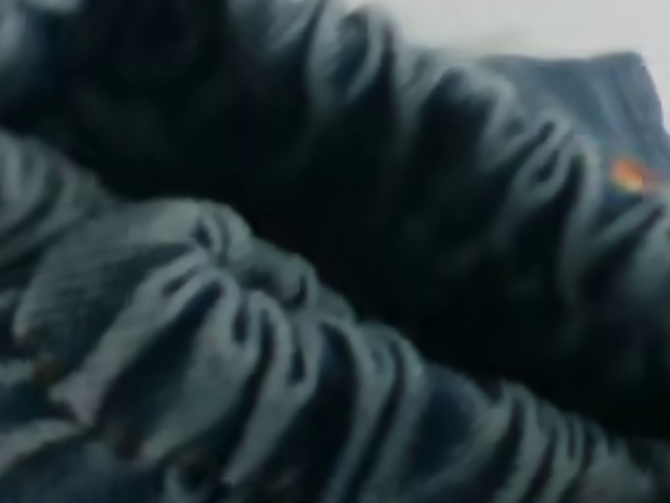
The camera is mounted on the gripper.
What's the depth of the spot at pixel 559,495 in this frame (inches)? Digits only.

4.3

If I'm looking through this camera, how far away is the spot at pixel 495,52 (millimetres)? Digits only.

486

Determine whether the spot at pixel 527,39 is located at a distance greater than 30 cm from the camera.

yes

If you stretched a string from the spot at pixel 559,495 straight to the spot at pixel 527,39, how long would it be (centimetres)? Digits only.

41.0

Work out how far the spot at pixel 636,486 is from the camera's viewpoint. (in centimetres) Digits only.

11.0

